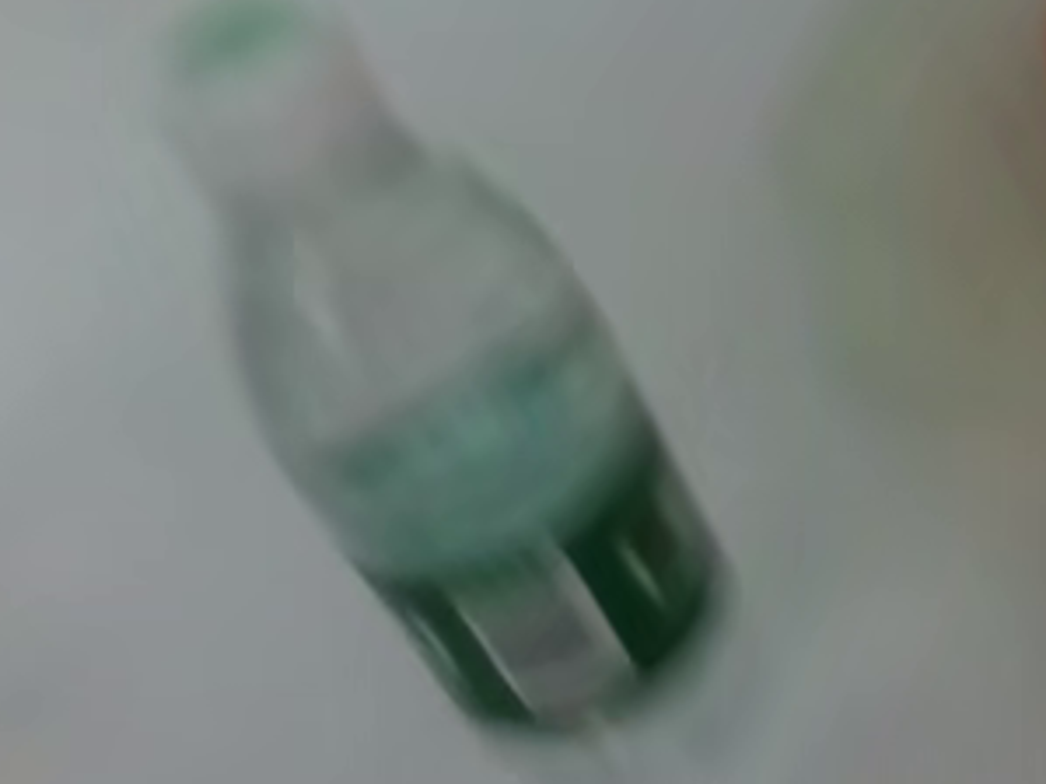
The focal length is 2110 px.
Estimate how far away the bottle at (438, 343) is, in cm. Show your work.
Real span ≈ 6.0 cm
Opposite edges: (274, 453), (562, 261)
Span in pixels = sqrt((562 - 274)^2 + (453 - 261)^2) = 346 px
Distance = focal length * real span / span in pixels = 2110 * 6.0 / 346 = 36.6 cm
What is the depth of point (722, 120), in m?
0.574
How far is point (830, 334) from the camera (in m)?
0.490
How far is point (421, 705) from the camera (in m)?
0.448
